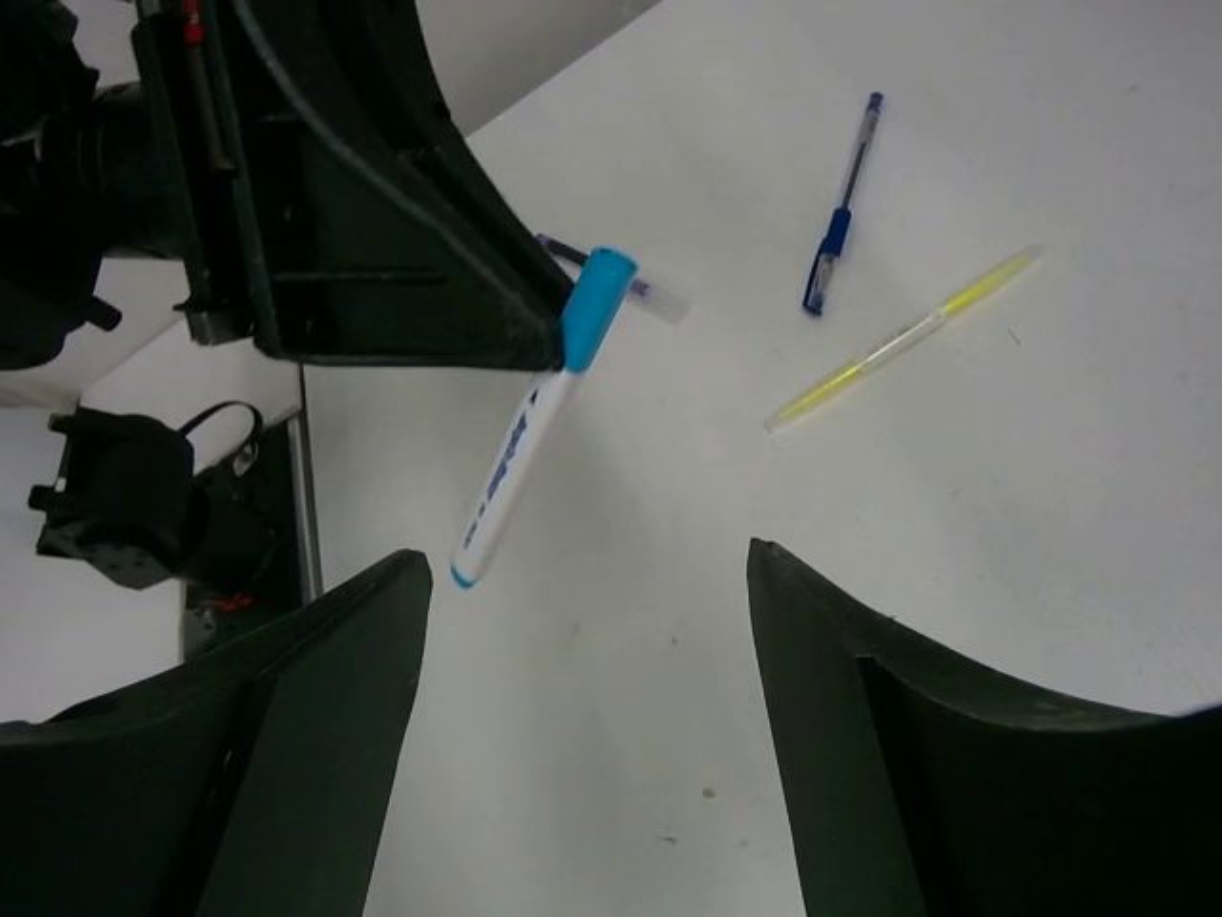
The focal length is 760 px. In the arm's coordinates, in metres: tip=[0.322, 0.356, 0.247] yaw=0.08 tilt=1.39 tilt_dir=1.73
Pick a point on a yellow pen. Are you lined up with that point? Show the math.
Yellow pen: at (982, 287)
Spot straight below the gripper: (816, 729)
Offset right in the image ≈ 0.110 m
Offset up in the image ≈ 0.194 m
Image right, in the arm's axes = (cos(yaw), sin(yaw)) = (cos(0.08), sin(0.08)) = (0.997, 0.080)
Image up, in the arm's axes = (-sin(yaw), cos(yaw)) = (-0.080, 0.997)
Move = offset right × image right + offset up × image up = 0.110 × (0.997, 0.080) + 0.194 × (-0.080, 0.997) = (0.094, 0.202) m
Goal = tip + move = (0.322, 0.356) + (0.094, 0.202) = (0.416, 0.558) m
Distance to move = √(0.094² + 0.202²) = 0.223 m
Lined up (within 0.02 m)? 0.223 ≥ 0.02, so no
